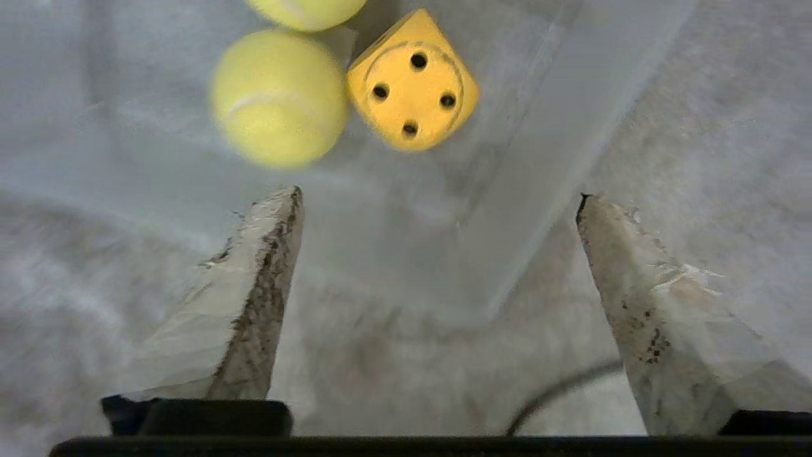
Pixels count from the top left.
Give your best guess for how wide the tennis ball is. [millimetres]
67
Tell me how far into the scene the tennis ball sits, measured from the camera. [millimetres]
190
What's the camera's distance to the yellow die, in millimetres?
189
